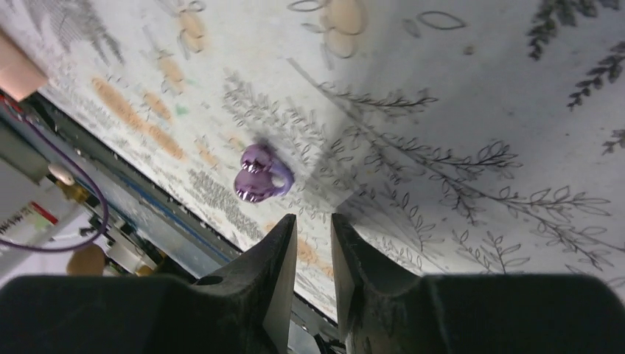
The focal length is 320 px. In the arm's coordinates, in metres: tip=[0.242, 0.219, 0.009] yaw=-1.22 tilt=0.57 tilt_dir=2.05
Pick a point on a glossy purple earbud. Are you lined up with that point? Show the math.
Glossy purple earbud: at (261, 164)
Spot straight below the gripper: (321, 208)
Error right in the image: about -0.027 m
Error up in the image: about 0.023 m
Image right, in the arm's axes = (cos(yaw), sin(yaw)) = (cos(-1.22), sin(-1.22)) = (0.344, -0.939)
Image up, in the arm's axes = (-sin(yaw), cos(yaw)) = (0.939, 0.344)
Move = error right * image right + error up * image up = -0.027 * (0.344, -0.939) + 0.023 * (0.939, 0.344) = (0.012, 0.033) m
New position = tip + move = (0.242, 0.219) + (0.012, 0.033) = (0.254, 0.252) m
Distance to move = sqrt(0.012^2 + 0.033^2) = 0.035 m
Lined up (within 0.02 m)? 0.035 >= 0.02, so no
